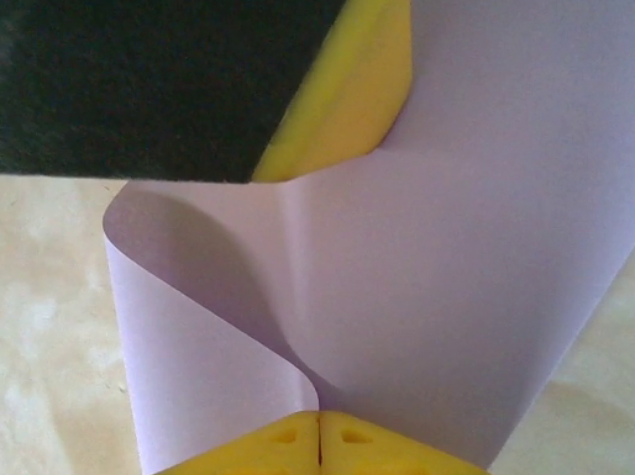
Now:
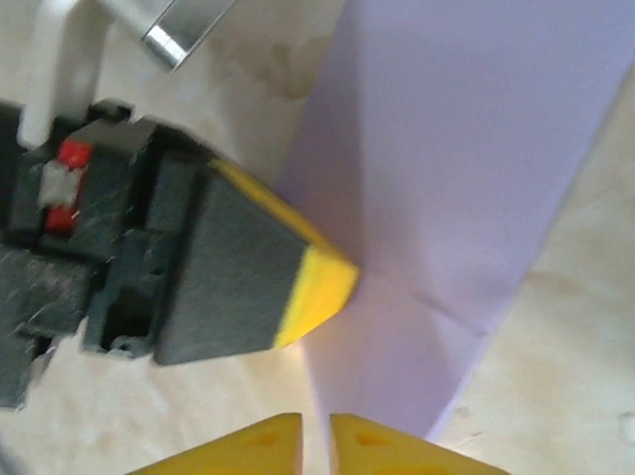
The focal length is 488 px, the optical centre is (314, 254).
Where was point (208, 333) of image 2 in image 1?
out of view
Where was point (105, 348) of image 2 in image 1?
out of view
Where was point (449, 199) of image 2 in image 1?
[413, 235]
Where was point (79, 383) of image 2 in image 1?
out of view
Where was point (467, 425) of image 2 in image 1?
out of view
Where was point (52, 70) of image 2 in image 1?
out of view
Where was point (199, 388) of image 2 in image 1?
out of view
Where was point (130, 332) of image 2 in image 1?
out of view
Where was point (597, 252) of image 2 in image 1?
out of view
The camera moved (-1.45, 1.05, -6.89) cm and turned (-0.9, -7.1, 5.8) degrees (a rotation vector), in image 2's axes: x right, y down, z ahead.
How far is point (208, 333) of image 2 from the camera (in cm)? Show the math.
Match in image 1: out of view, so can't triangulate
Estimated depth ≈ 14.1 cm
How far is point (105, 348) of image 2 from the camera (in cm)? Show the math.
Match in image 1: out of view, so can't triangulate
Estimated depth ≈ 14.2 cm
